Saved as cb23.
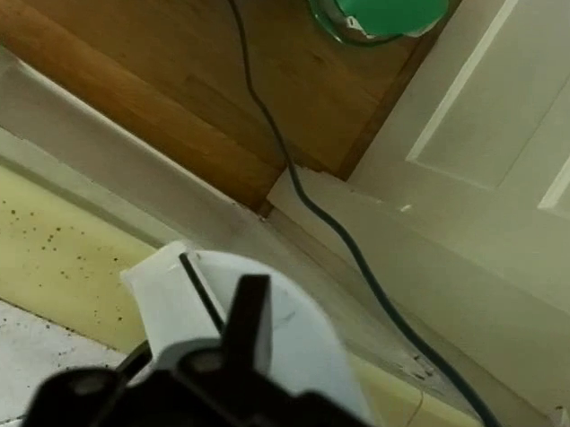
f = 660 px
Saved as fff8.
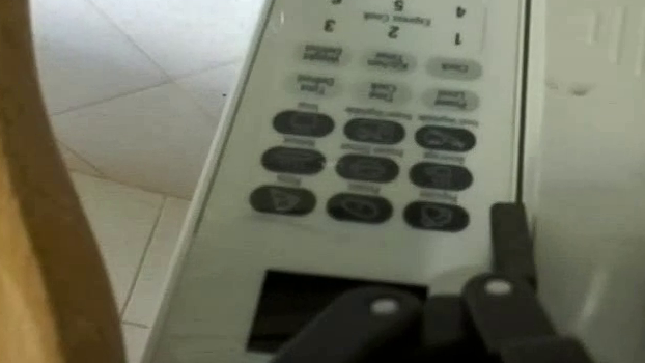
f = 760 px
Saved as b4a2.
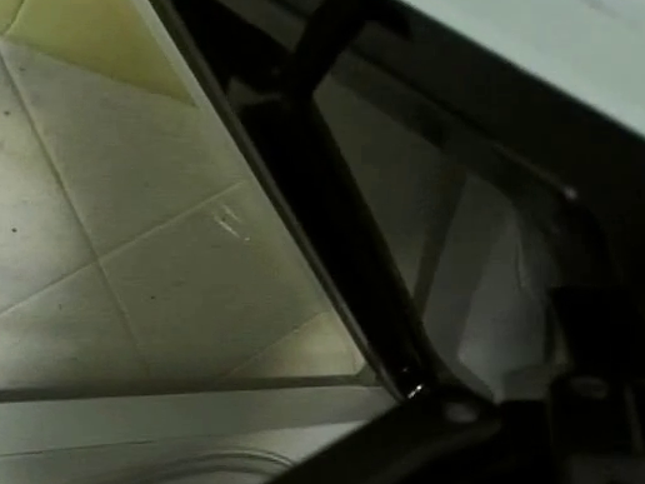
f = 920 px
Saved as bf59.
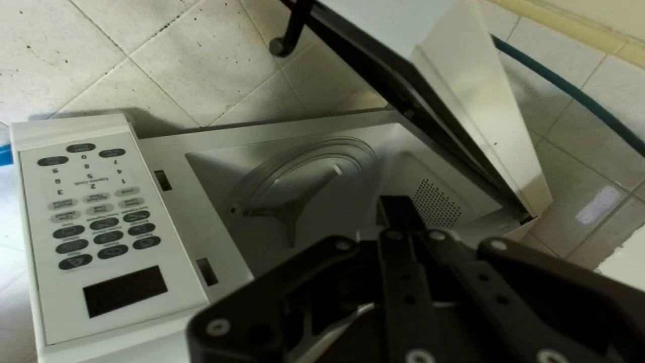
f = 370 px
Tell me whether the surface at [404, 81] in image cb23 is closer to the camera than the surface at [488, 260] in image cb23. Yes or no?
No.
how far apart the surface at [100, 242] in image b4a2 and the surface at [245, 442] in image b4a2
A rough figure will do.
11 centimeters.
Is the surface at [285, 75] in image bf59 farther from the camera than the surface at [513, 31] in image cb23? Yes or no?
No.
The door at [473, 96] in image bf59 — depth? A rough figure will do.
16 centimeters.
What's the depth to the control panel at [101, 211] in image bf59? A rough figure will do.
24 centimeters.
